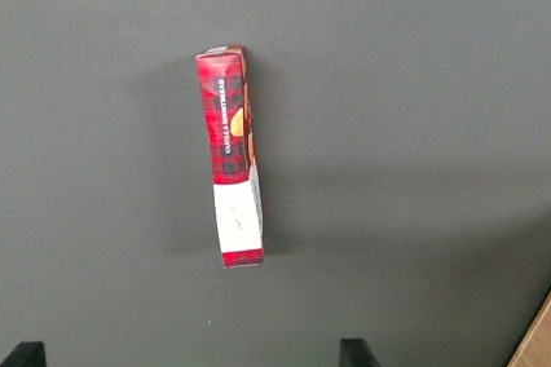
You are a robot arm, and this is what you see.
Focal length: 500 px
the red cookie box seen at (233, 158) forward offset from the jaw tips along the approach axis ... 12.6 inches.
wrist-cam vertical offset from the gripper axis to the red cookie box seen at (233, 158) ... 0.9 inches up.
lateral correction for the red cookie box seen at (233, 158) ... Right.
